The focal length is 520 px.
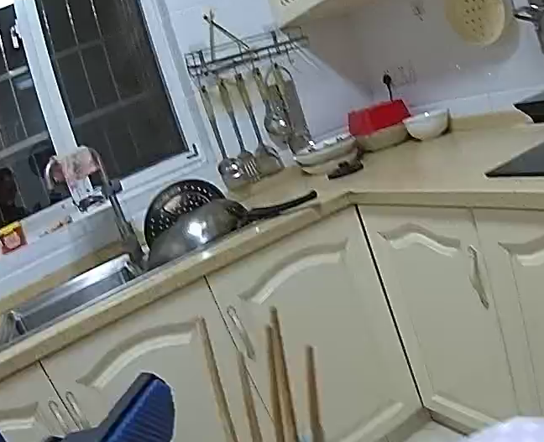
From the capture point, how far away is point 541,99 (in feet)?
2.922

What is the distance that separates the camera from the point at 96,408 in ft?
3.529

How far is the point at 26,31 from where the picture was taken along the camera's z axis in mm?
1567

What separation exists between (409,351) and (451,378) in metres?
0.163

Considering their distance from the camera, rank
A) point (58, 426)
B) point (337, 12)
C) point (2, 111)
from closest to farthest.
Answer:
point (58, 426), point (2, 111), point (337, 12)

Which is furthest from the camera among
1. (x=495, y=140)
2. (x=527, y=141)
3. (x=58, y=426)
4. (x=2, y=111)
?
(x=2, y=111)

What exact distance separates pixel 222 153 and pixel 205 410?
0.915m

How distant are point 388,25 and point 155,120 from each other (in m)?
0.901

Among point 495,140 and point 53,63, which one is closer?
point 495,140

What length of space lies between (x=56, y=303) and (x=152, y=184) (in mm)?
541

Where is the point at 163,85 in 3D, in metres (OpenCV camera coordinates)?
(-0.399, -0.477, 1.783)

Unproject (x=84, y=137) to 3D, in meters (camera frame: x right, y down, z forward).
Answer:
(-0.654, -0.279, 1.690)

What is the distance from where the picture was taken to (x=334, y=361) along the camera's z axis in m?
1.335

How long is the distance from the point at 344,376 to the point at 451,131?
3.014 feet

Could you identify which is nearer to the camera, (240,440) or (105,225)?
(240,440)

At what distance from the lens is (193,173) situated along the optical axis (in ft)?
5.924

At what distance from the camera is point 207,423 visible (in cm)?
119.0

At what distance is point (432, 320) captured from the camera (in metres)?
1.241

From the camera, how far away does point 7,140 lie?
158.0 cm

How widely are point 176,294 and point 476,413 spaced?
836 millimetres

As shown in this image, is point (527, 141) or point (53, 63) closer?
point (527, 141)

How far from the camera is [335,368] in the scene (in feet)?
4.384

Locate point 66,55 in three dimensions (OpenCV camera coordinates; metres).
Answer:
(-0.732, -0.558, 1.638)
